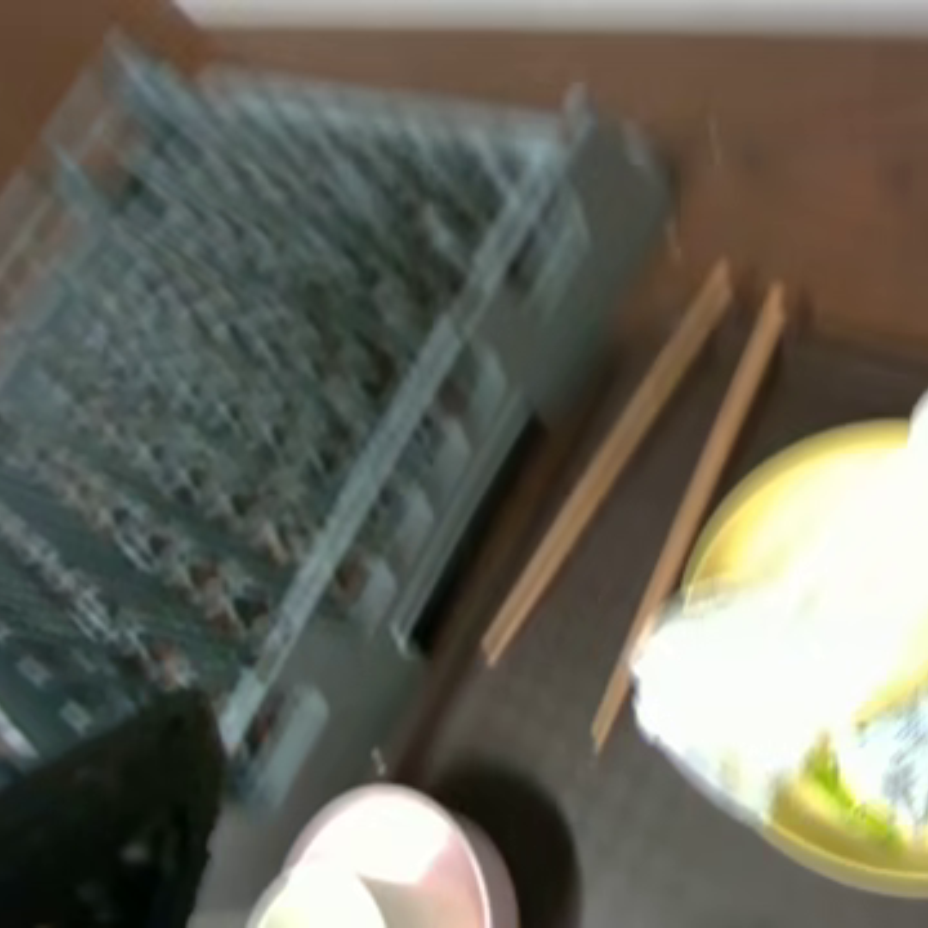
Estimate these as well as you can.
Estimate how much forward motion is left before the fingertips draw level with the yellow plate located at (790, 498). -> Something like 28.1 cm.
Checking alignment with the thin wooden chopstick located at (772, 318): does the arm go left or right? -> Looks like right.
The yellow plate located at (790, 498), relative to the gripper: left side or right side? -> From what I can see, right.
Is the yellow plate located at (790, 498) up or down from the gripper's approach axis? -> In the gripper frame, the vertical direction toward the yellow plate located at (790, 498) is down.
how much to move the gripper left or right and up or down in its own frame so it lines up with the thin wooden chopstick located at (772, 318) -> You'd move 9.0 cm to the right and 4.0 cm down.
